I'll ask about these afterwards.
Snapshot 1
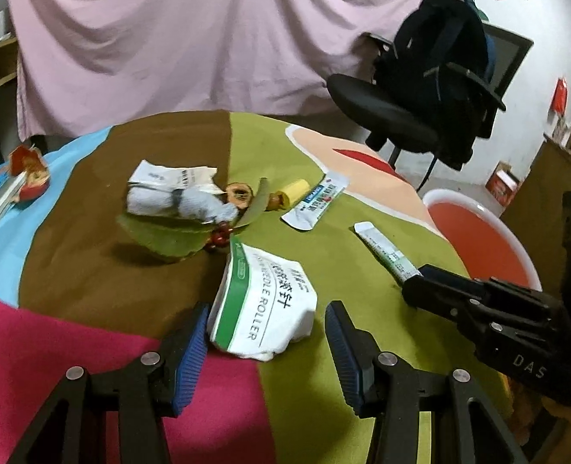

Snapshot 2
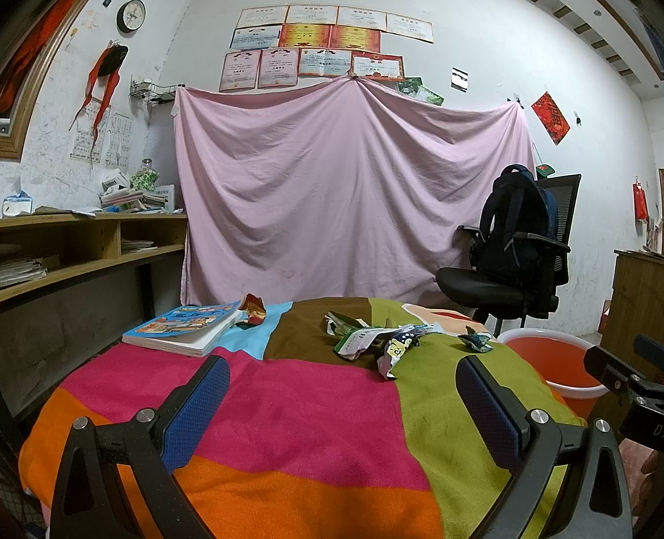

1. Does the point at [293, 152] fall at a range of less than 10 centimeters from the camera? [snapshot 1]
nope
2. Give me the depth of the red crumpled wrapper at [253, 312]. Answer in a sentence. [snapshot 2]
Along the camera's viewing axis, the red crumpled wrapper at [253, 312] is 41.8 centimeters out.
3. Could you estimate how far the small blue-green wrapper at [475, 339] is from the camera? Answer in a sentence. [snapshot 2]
From the lens, the small blue-green wrapper at [475, 339] is about 30.0 centimeters away.
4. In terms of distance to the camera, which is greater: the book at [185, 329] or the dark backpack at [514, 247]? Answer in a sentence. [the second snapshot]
Between the book at [185, 329] and the dark backpack at [514, 247], the object deeper in the scene is the dark backpack.
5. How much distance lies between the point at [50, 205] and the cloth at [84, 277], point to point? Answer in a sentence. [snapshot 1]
The direct distance between the point at [50, 205] and the cloth at [84, 277] works out to 9.2 centimeters.
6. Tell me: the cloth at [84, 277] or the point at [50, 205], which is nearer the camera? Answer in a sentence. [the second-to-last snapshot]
Between the cloth at [84, 277] and the point at [50, 205], the one more in the foreground is the cloth at [84, 277].
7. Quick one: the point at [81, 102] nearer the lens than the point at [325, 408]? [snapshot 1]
nope
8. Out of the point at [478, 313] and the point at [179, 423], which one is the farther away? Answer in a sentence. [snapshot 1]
Between the point at [179, 423] and the point at [478, 313], the one that lies farther from the camera is the point at [478, 313].
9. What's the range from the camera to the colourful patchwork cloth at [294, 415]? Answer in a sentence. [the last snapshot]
From where the picture was taken, the colourful patchwork cloth at [294, 415] is about 19.2 centimeters away.
